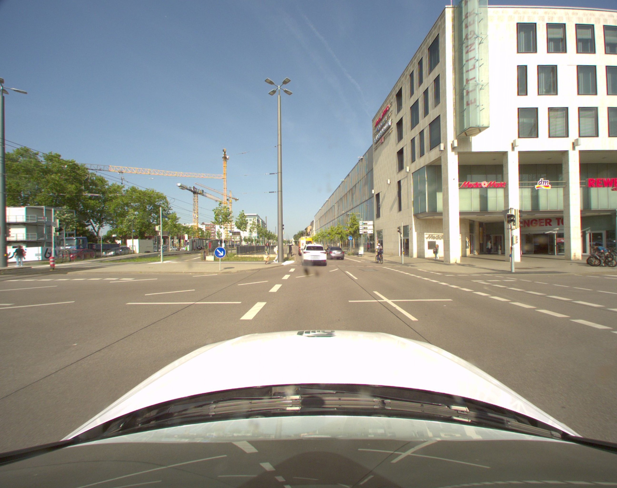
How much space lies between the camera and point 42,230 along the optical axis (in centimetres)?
3979

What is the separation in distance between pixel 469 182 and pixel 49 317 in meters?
24.5

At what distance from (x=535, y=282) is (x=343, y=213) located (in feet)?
163

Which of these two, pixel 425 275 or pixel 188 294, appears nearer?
pixel 188 294

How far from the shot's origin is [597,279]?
1029 centimetres

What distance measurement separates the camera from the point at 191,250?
1952 inches

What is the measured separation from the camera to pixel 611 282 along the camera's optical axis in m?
9.37

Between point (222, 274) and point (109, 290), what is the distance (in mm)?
4876

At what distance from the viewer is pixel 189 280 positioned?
10.4 metres

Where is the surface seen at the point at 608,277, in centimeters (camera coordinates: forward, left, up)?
(1110, -1423, -164)

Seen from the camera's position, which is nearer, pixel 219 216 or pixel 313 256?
pixel 313 256

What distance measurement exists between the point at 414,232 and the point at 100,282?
25.2 meters

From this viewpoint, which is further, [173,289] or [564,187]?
[564,187]

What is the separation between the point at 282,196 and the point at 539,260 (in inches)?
914

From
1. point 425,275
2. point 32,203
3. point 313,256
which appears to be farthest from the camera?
point 32,203

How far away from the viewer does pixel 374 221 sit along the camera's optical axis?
3643 centimetres

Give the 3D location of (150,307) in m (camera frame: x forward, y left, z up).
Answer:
(5.92, 4.17, -1.64)

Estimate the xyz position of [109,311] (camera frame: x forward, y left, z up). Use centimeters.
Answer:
(561, 494, -164)

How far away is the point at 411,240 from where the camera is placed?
25293 mm

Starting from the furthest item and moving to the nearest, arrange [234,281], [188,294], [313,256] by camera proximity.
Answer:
1. [313,256]
2. [234,281]
3. [188,294]

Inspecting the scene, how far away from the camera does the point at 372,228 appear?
38.2 metres

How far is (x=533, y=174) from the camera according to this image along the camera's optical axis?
22.6m

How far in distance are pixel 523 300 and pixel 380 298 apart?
3927mm
